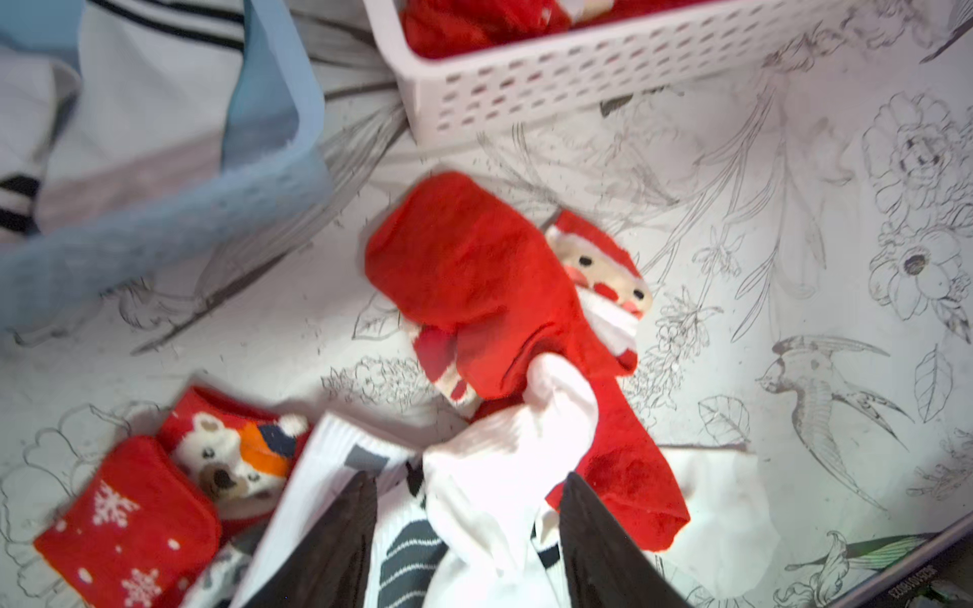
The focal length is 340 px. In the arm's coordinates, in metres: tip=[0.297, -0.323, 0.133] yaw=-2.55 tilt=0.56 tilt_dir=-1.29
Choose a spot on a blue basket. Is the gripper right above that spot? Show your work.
Blue basket: at (66, 273)
Where the gripper would land: (434, 396)
Gap right in the image ~ -0.156 m
Gap up in the image ~ 0.063 m
Image right, in the arm's axes = (cos(yaw), sin(yaw)) = (cos(-2.55), sin(-2.55)) = (-0.830, -0.558)
Image up, in the arm's axes = (-sin(yaw), cos(yaw)) = (0.558, -0.830)
Move = gap right * image right + gap up * image up = -0.156 * (-0.830, -0.558) + 0.063 * (0.558, -0.830) = (0.165, 0.035) m
New position = tip + move = (0.297, -0.323) + (0.165, 0.035) = (0.462, -0.288) m
Length of the move = sqrt(0.165**2 + 0.035**2) = 0.169 m
Lined up (within 0.02 m)? 0.169 >= 0.02, so no
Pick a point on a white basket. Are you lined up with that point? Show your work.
White basket: at (504, 85)
Where the gripper would land: (434, 396)
Gap right in the image ~ 0.028 m
Gap up in the image ~ 0.147 m
Image right, in the arm's axes = (cos(yaw), sin(yaw)) = (cos(-2.55), sin(-2.55)) = (-0.830, -0.558)
Image up, in the arm's axes = (-sin(yaw), cos(yaw)) = (0.558, -0.830)
Move = gap right * image right + gap up * image up = 0.028 * (-0.830, -0.558) + 0.147 * (0.558, -0.830) = (0.059, -0.138) m
New position = tip + move = (0.297, -0.323) + (0.059, -0.138) = (0.356, -0.461) m
Length of the move = sqrt(0.059**2 + (-0.138)**2) = 0.150 m
Lined up (within 0.02 m)? 0.150 >= 0.02, so no
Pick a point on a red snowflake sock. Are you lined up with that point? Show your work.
Red snowflake sock: at (133, 543)
Where the gripper would land: (434, 396)
Gap right in the image ~ -0.146 m
Gap up in the image ~ -0.056 m
Image right, in the arm's axes = (cos(yaw), sin(yaw)) = (cos(-2.55), sin(-2.55)) = (-0.830, -0.558)
Image up, in the arm's axes = (-sin(yaw), cos(yaw)) = (0.558, -0.830)
Move = gap right * image right + gap up * image up = -0.146 * (-0.830, -0.558) + (-0.056) * (0.558, -0.830) = (0.090, 0.128) m
New position = tip + move = (0.297, -0.323) + (0.090, 0.128) = (0.387, -0.195) m
Length of the move = sqrt(0.090**2 + 0.128**2) = 0.156 m
Lined up (within 0.02 m)? 0.156 >= 0.02, so no
